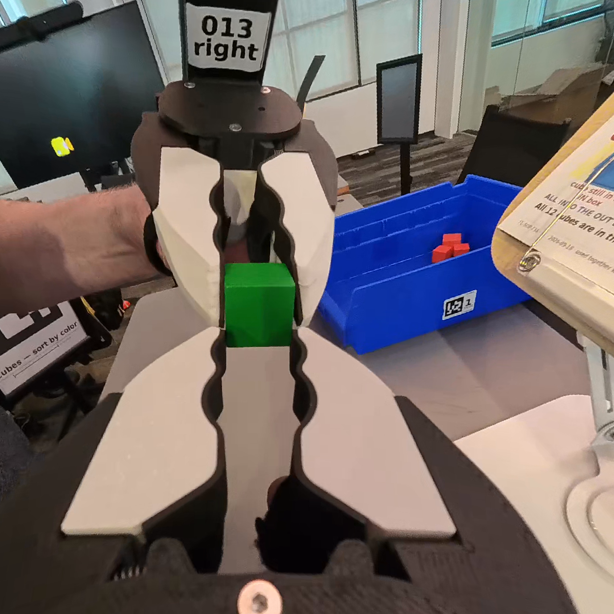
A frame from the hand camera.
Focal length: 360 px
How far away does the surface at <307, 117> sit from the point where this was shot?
About 484.3 cm

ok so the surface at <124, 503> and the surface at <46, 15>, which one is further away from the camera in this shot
The surface at <46, 15>

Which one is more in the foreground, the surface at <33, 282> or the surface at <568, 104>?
The surface at <33, 282>

